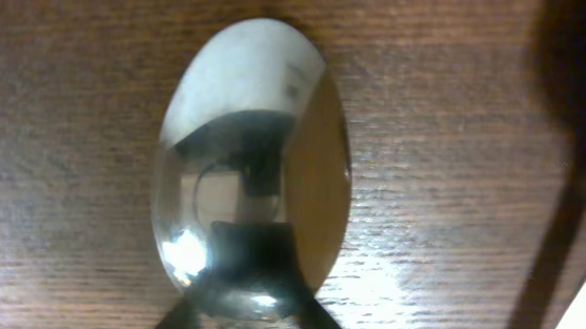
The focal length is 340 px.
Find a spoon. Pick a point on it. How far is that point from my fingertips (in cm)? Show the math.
Where the fingertips would meet: pixel (245, 313), depth ≈ 9.5 cm
Spoon: pixel (250, 194), depth ≈ 6.8 cm
Ahead = object depth - fingertip depth = 6.8 - 9.5 = -2.7 cm
Right of the fingertips ≈ 0.1 cm
Down from the fingertips ≈ -3.3 cm
Straight-line distance = sqrt(ahead^2 + right^2 + down^2) = sqrt((-2.7)^2 + 0.1^2 + (-3.3)^2) = 4.3 cm
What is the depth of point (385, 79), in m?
0.071
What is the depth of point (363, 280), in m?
0.091
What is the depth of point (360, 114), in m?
0.074
